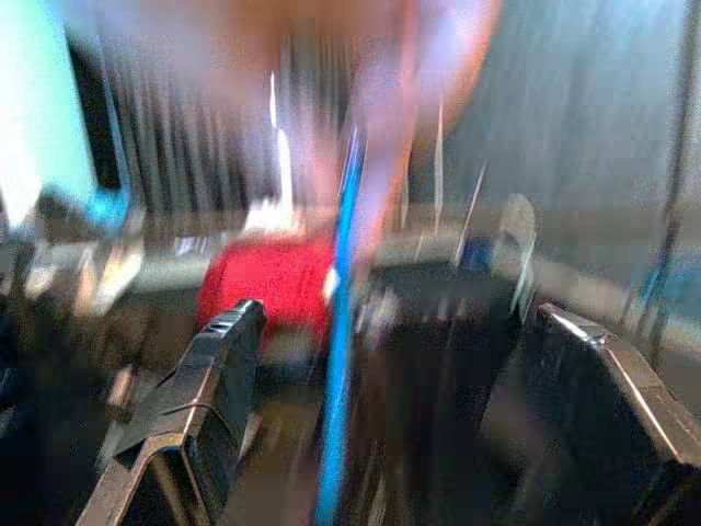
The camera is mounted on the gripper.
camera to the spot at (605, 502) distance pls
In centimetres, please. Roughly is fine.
8 centimetres.

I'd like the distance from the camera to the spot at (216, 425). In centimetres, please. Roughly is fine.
8 centimetres.

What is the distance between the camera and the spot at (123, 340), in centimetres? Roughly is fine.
42 centimetres.

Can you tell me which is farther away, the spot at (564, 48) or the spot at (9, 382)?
The spot at (564, 48).

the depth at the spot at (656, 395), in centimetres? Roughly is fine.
7 centimetres.

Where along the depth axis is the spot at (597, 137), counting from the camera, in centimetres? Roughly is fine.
85 centimetres.

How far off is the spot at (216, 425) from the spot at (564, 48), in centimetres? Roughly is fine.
101 centimetres.

